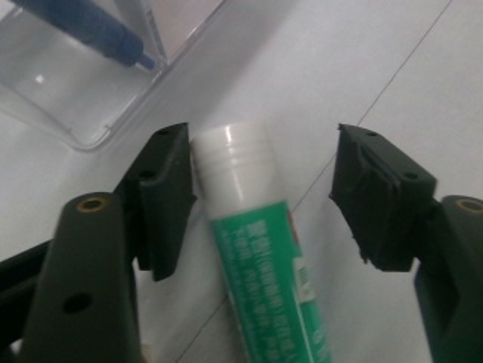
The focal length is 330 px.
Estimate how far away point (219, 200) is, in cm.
9.4
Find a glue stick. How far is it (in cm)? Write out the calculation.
Location: (270, 294)
Edge pixels: (221, 259), (297, 238)
Apparent size = sqrt((297 - 221)^2 + (259 - 238)^2) = 79 px
Real size ≈ 2.3 cm
Depth = focal length * real size / apparent size = 330 * 2.3 / 79 = 9.6 cm
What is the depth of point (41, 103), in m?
0.12
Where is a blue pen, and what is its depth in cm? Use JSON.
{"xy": [73, 15], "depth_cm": 8.4}
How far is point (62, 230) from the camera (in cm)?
6.6
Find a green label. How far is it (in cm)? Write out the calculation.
Location: (260, 253)
Edge pixels: (234, 302), (306, 281)
Apparent size = sqrt((306 - 234)^2 + (302 - 281)^2) = 75 px
Real size ≈ 2.2 cm
Depth = focal length * real size / apparent size = 330 * 2.2 / 75 = 9.7 cm
